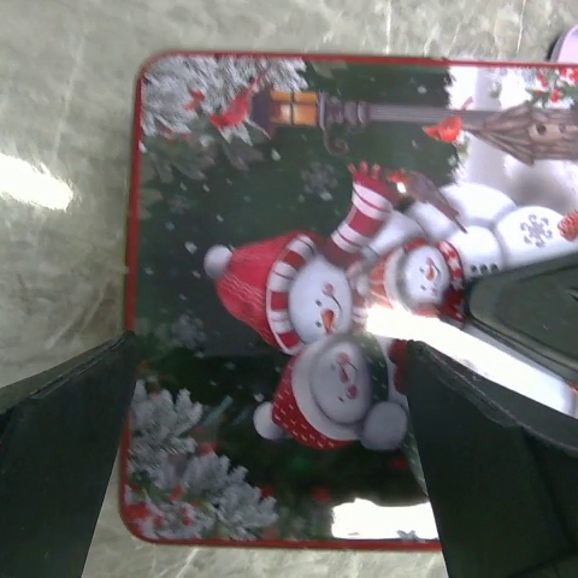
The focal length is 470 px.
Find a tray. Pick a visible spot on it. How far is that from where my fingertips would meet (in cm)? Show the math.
Where the fingertips would meet: at (269, 348), depth: about 14.9 cm
Tray: at (318, 198), depth: about 15.4 cm
Ahead = object depth - fingertip depth = 15.4 - 14.9 = 0.5 cm
Right of the fingertips: about 1.6 cm
Down from the fingertips: about -4.8 cm
Total distance = sqrt(ahead^2 + right^2 + down^2) = sqrt(0.5^2 + 1.6^2 + (-4.8)^2) = 5.1 cm
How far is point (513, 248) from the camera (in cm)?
15.3
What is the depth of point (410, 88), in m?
0.158
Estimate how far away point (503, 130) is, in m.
0.157
